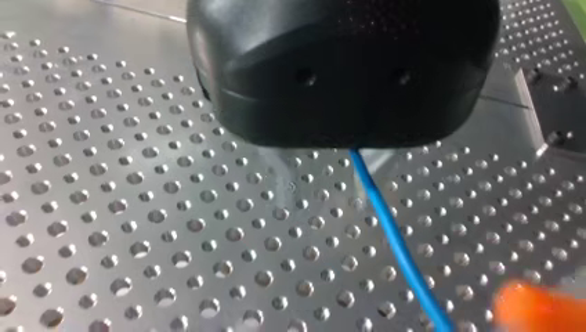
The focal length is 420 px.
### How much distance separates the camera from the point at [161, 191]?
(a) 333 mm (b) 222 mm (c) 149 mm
b

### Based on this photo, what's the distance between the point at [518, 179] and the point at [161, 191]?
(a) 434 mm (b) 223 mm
b

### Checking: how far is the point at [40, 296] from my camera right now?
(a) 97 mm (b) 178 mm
b

